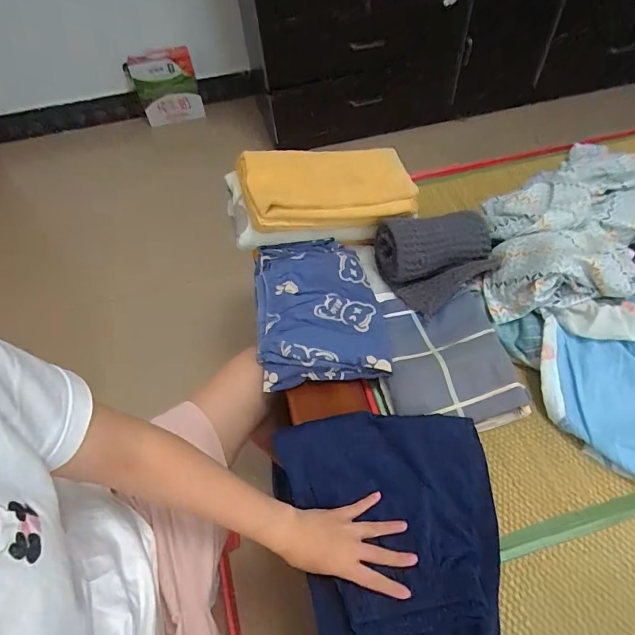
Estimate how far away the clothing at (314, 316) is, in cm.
71.5
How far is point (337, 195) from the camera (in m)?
0.73
